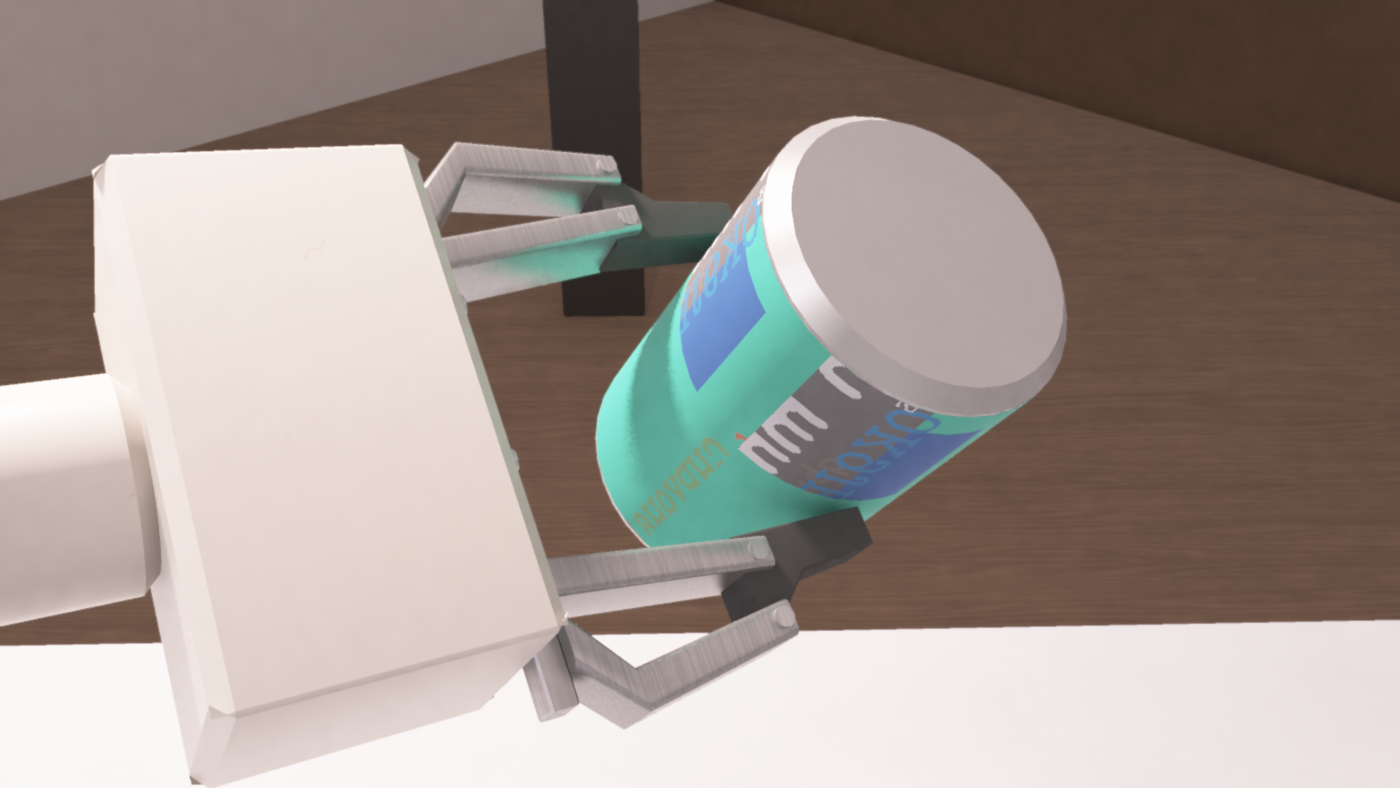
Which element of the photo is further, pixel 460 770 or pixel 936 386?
pixel 460 770

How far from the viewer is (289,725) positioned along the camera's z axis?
0.641 feet

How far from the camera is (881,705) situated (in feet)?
1.451

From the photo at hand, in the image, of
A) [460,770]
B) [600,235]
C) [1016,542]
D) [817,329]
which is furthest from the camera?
[1016,542]

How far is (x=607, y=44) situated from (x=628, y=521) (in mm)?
1593

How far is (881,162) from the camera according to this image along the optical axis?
25.3 cm

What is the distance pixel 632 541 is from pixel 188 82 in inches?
67.02

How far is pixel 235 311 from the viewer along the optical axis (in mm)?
207

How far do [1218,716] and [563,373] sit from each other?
1.539 metres

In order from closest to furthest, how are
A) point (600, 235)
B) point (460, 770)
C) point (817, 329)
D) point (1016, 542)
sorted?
point (817, 329) < point (600, 235) < point (460, 770) < point (1016, 542)

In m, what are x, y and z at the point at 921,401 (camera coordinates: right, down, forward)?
(0.043, 0.001, 0.231)

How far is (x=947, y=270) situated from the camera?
0.246 meters

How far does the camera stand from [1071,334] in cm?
202.4

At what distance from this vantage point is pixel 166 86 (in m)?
2.580

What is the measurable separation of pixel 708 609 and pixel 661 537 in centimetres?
119.5

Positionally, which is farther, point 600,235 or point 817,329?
point 600,235

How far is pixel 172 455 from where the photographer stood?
0.631 ft

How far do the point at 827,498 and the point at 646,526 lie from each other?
0.057 m

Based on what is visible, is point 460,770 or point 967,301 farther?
point 460,770

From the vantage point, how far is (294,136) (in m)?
2.728

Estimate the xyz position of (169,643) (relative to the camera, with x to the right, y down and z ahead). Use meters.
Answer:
(-0.096, 0.045, 0.215)

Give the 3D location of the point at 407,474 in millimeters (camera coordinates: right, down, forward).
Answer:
(-51, 14, 206)

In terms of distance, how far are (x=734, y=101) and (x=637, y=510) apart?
273.4 cm
